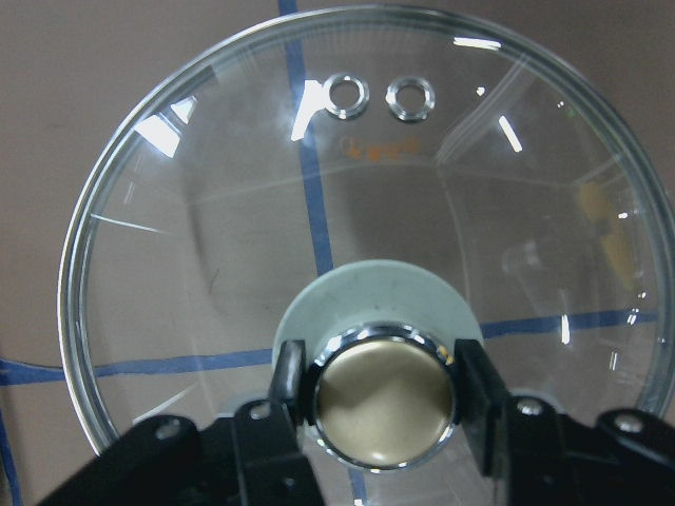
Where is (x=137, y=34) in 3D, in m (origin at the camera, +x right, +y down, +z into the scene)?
(-0.117, -0.122, 0.277)

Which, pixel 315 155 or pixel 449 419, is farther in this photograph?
pixel 315 155

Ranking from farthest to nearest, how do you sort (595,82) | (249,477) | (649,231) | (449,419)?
(595,82), (649,231), (449,419), (249,477)

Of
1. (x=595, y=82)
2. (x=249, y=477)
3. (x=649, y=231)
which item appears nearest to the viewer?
(x=249, y=477)

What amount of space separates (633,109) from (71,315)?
0.297 m

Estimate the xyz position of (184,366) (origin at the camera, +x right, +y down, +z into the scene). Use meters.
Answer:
(-0.105, 0.074, 0.318)

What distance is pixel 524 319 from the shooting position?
30.1cm

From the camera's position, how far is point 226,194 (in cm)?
29.3

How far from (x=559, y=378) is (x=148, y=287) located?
25.9 cm

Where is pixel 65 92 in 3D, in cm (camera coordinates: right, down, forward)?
(-16.3, -9.2, 28.6)

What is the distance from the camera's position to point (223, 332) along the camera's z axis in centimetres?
31.2

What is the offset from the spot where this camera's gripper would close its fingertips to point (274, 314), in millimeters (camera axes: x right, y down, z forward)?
(-56, 1, 149)

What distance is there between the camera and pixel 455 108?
25.9 centimetres

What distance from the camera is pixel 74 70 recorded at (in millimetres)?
283

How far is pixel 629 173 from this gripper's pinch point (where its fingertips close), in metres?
0.122

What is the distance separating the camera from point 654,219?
18.9 centimetres

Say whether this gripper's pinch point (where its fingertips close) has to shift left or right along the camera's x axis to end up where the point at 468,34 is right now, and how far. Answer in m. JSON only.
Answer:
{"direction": "right", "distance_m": 0.033}

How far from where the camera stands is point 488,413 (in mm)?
115

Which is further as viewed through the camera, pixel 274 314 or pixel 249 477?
pixel 274 314

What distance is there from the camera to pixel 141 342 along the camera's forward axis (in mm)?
316

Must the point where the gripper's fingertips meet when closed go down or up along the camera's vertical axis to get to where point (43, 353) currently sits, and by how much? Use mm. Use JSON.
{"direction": "down", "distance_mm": 28}

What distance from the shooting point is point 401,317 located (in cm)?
14.2

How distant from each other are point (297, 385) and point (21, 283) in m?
0.267

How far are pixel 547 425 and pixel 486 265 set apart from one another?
19.7 cm

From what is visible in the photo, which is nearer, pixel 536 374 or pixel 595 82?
pixel 595 82

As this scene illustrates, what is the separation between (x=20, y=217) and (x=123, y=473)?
0.272 m

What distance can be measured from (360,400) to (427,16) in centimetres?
13.3
